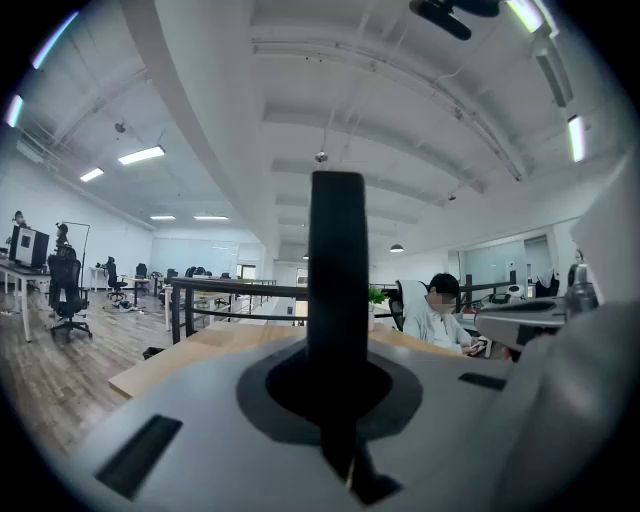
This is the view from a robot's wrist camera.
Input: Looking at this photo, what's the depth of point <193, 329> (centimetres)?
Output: The camera is 92.8 centimetres from point <193, 329>.
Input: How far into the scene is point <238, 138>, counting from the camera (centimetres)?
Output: About 144.6 centimetres.
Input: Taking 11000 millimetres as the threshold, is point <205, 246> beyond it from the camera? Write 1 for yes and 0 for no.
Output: 0
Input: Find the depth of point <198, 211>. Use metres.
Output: It's 4.272 metres away.
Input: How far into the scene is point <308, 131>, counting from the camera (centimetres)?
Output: 226.4 centimetres, roughly.
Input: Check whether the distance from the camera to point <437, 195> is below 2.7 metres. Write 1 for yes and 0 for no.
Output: 0
